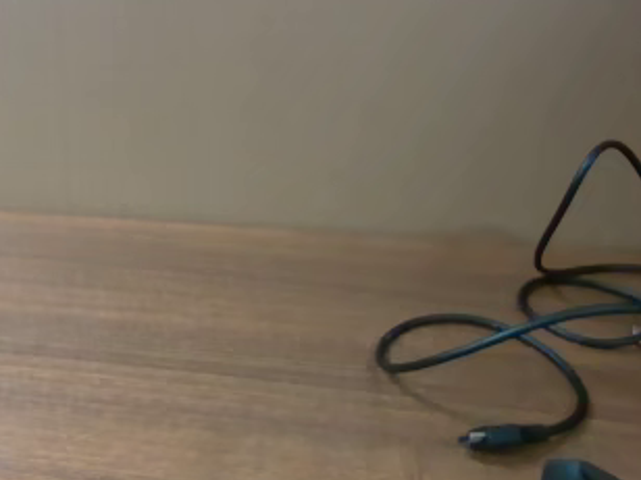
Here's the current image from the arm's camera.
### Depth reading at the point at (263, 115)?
59.5 cm.

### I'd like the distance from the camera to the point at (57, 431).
36.2 cm.

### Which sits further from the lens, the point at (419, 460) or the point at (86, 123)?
The point at (86, 123).

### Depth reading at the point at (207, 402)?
40.0 cm.

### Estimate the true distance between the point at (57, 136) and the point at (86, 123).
3.2 cm.

